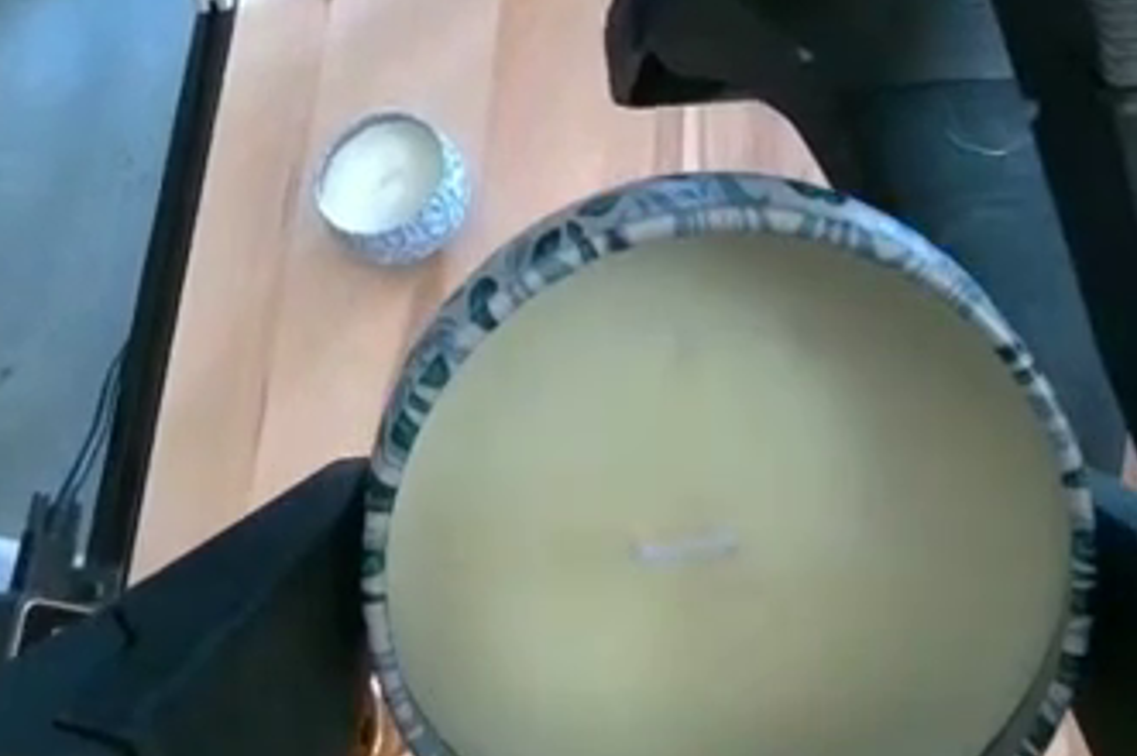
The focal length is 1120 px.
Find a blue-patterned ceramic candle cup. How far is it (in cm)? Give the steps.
Position in the image: (726, 503)
Edges: (365, 548), (1090, 548)
Size in the image = 1090 − 365 = 725 px
True size ≈ 5.9 cm
Distance from the camera = focal length × true size / size in the image = 1120 × 5.9 / 725 = 9.1 cm
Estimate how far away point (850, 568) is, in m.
0.094
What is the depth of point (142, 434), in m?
0.487
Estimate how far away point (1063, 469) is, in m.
0.089
